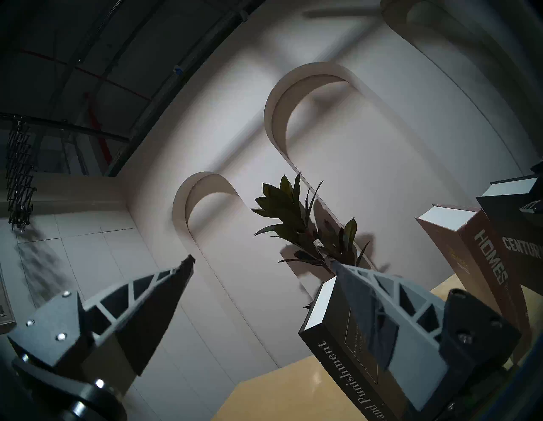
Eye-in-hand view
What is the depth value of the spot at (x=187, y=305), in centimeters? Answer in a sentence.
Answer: The range from the camera to the spot at (x=187, y=305) is 197 cm.
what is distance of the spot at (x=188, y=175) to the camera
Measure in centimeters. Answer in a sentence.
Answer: The depth of the spot at (x=188, y=175) is 194 cm.
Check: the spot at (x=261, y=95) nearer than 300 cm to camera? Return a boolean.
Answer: True
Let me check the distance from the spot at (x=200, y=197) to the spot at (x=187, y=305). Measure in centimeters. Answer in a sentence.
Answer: Taking depth into account, the spot at (x=200, y=197) and the spot at (x=187, y=305) are 110 cm apart.
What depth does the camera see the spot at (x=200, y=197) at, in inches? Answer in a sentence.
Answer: The spot at (x=200, y=197) sits 84 in from the camera.
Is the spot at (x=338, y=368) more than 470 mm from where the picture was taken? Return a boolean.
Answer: False
